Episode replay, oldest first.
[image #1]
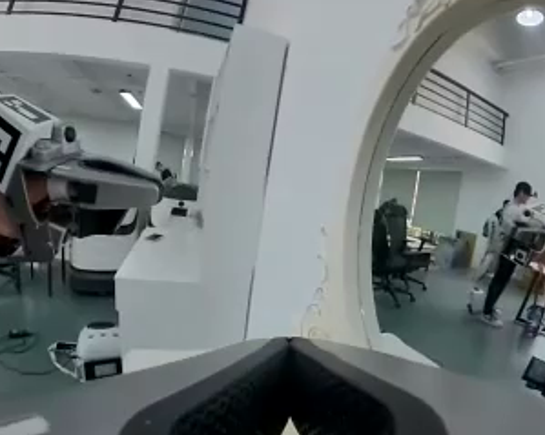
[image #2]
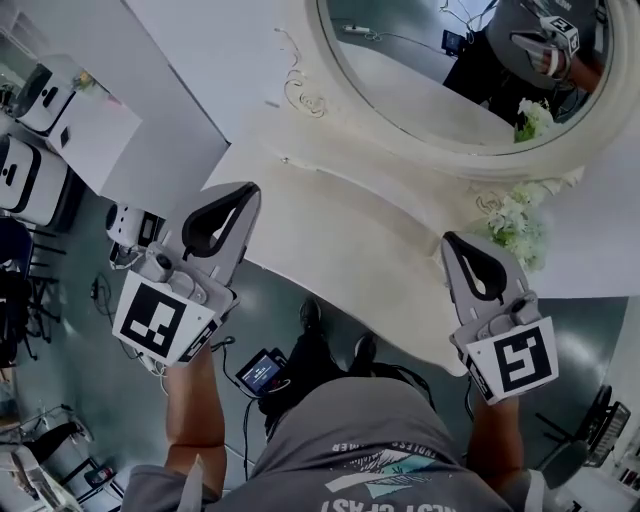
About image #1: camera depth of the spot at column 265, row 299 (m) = 1.1
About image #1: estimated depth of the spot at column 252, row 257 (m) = 1.3
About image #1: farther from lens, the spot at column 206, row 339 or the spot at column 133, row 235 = spot at column 133, row 235
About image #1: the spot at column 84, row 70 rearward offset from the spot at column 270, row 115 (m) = 1.8
